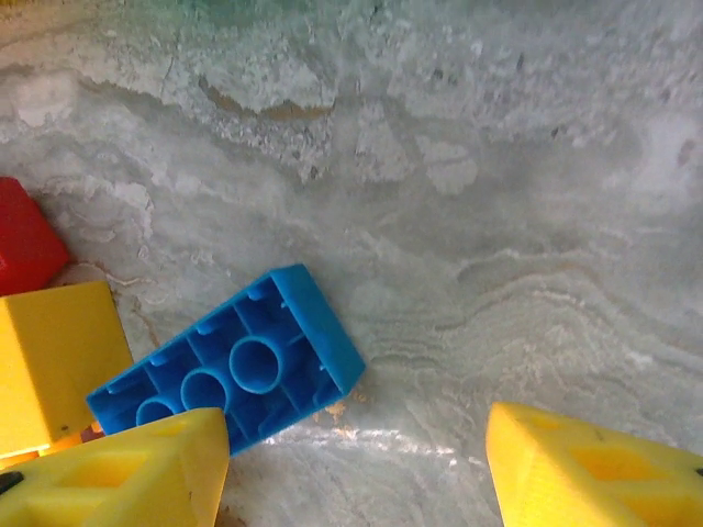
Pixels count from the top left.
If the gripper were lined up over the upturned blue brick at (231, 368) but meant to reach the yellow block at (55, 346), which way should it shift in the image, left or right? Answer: Left
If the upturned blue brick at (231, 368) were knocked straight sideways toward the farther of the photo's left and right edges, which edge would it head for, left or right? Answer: Right
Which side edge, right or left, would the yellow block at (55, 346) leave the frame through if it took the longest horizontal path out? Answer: Right
